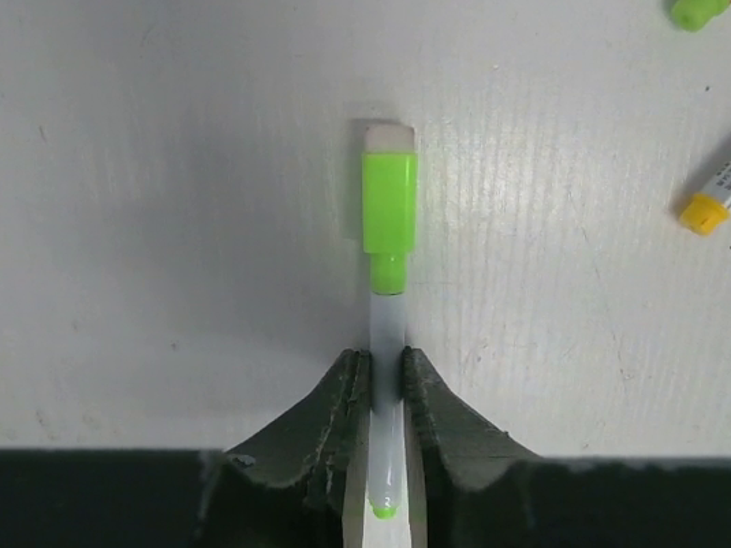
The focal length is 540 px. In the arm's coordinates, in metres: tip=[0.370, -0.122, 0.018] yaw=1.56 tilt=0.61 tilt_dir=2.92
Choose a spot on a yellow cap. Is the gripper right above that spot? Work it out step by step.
Yellow cap: at (705, 213)
Where the gripper would land: (386, 359)
Error right in the picture ~ 0.084 m
Error up in the picture ~ 0.041 m
Picture right, in the arm's axes = (cos(yaw), sin(yaw)) = (cos(1.56), sin(1.56)) = (0.011, 1.000)
Picture up, in the arm's axes = (-sin(yaw), cos(yaw)) = (-1.000, 0.011)
Move = error right * picture right + error up * picture up = 0.084 * (0.011, 1.000) + 0.041 * (-1.000, 0.011) = (-0.040, 0.084) m
Target = tip + move = (0.370, -0.122) + (-0.040, 0.084) = (0.330, -0.038) m
Length of the move = sqrt((-0.040)**2 + 0.084**2) = 0.093 m
Lined up (within 0.02 m)? 0.093 >= 0.02, so no
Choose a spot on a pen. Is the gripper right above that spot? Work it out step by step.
Pen: at (390, 142)
Where the gripper would land: (386, 359)
Error right in the picture ~ -0.001 m
Error up in the picture ~ 0.058 m
Picture right, in the arm's axes = (cos(yaw), sin(yaw)) = (cos(1.56), sin(1.56)) = (0.011, 1.000)
Picture up, in the arm's axes = (-sin(yaw), cos(yaw)) = (-1.000, 0.011)
Move = error right * picture right + error up * picture up = -0.001 * (0.011, 1.000) + 0.058 * (-1.000, 0.011) = (-0.058, 0.000) m
Target = tip + move = (0.370, -0.122) + (-0.058, 0.000) = (0.312, -0.122) m
Length of the move = sqrt((-0.058)**2 + 0.000**2) = 0.058 m
Lined up (within 0.02 m)? 0.058 >= 0.02, so no
